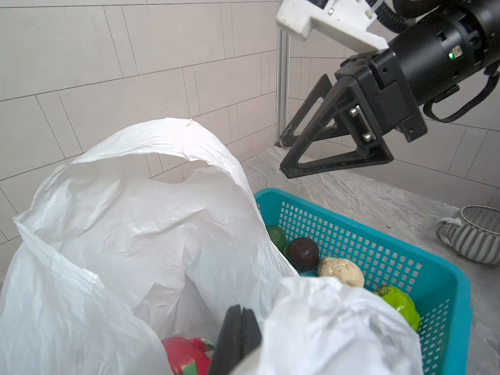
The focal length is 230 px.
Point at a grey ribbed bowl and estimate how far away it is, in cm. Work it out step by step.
Pixel: (486, 234)
Edges: (471, 259), (490, 207)
Size in pixels = sqrt((490 - 471)^2 + (259 - 207)^2) = 55 px
Real size ≈ 10.6 cm
Depth = focal length * real size / size in pixels = 230 * 10.6 / 55 = 44.3 cm
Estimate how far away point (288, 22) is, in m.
0.185
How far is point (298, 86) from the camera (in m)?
0.867
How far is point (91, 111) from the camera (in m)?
0.532
